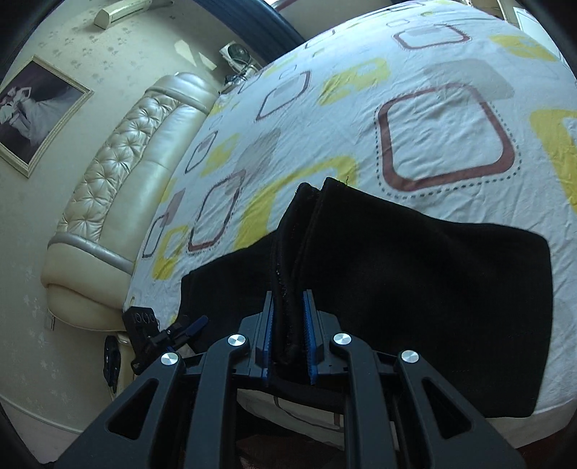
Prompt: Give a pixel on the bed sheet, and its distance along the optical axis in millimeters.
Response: 447,137, 214 millimeters

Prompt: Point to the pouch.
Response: no pouch in view

